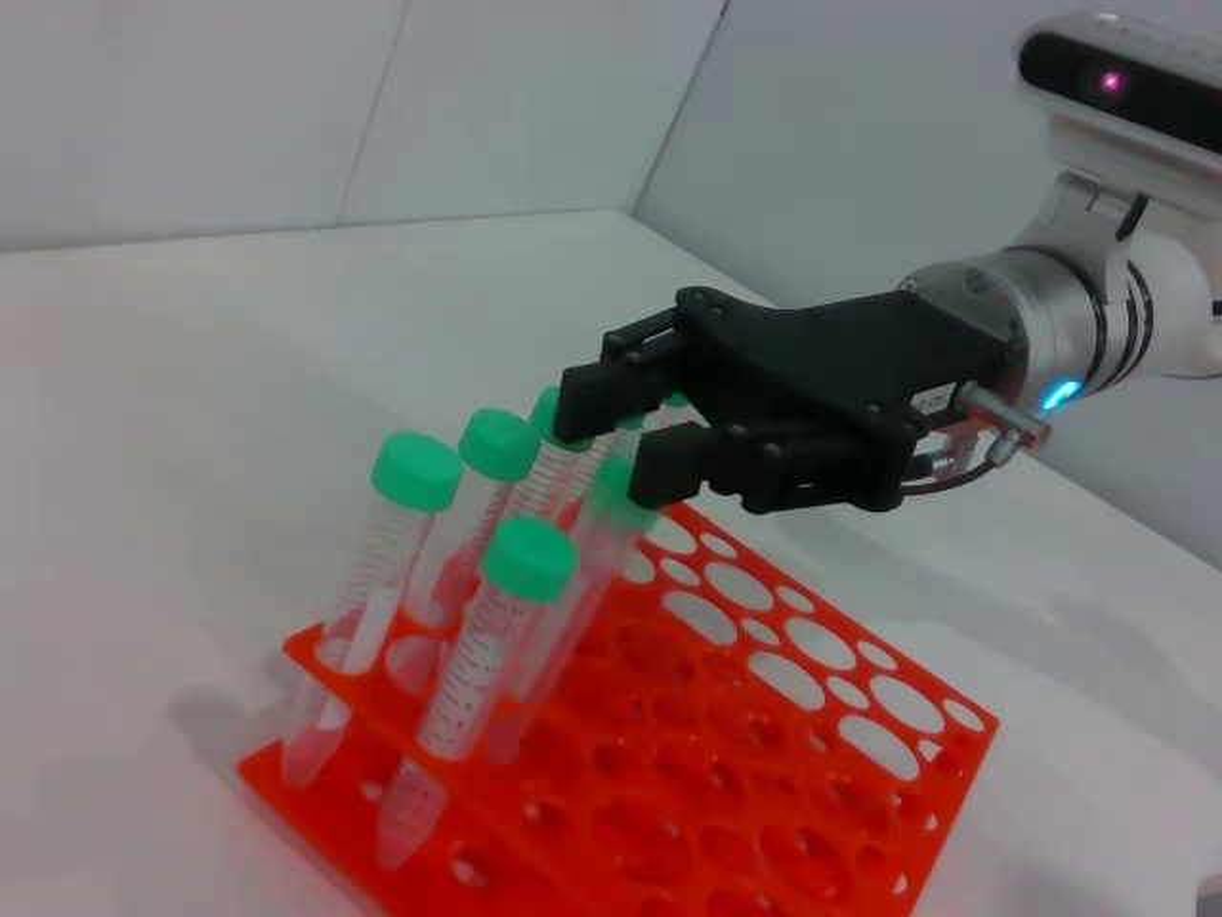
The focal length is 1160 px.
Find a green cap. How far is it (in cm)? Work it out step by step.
Location: (417, 469)
Edge pixels: (379, 457), (457, 488)
Size in the image = √((457 − 379)² + (488 − 457)²) = 84 px
Physical size ≈ 2.0 cm
Depth = focal length × physical size / size in the image = 1160 × 2.0 / 84 = 27.6 cm
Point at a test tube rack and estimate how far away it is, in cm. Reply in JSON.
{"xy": [736, 755], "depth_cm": 35.5}
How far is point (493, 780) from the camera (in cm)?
29.8
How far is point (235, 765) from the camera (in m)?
0.340
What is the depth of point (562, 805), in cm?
29.8
